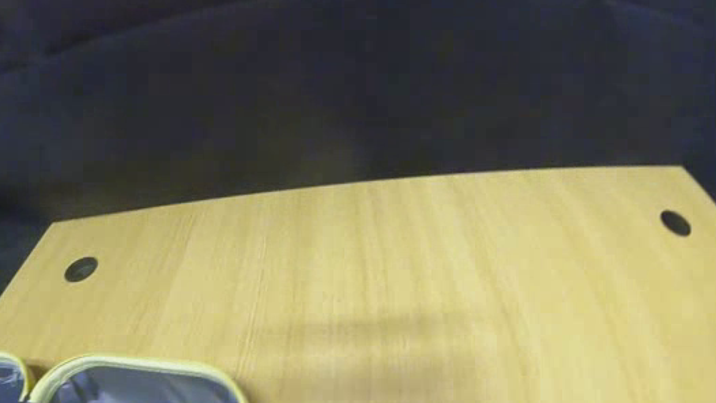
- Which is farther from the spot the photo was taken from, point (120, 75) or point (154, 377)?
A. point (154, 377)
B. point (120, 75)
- B
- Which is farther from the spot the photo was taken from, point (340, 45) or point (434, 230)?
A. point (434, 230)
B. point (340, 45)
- A
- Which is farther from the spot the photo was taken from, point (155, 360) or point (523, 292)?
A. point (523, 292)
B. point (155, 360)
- A
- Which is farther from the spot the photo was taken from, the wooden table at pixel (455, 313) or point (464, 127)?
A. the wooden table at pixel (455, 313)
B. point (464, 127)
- B
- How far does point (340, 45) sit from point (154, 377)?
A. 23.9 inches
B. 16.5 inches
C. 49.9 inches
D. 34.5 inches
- B
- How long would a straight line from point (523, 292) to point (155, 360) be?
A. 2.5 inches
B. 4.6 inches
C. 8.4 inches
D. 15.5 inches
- D
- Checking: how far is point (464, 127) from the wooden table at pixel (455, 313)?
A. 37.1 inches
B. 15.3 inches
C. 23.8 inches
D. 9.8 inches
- D
